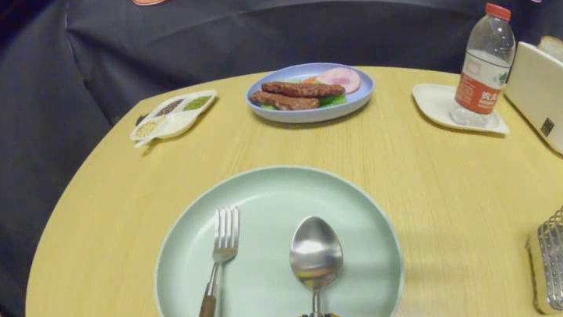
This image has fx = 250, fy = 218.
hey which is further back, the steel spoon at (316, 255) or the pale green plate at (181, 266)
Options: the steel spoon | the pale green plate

the pale green plate

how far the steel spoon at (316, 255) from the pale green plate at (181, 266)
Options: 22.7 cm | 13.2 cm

13.2 cm

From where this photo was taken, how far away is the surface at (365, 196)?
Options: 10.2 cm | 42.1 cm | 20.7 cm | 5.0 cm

20.7 cm

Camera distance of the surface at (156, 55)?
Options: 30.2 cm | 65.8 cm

65.8 cm

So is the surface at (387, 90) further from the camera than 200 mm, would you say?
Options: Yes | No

Yes

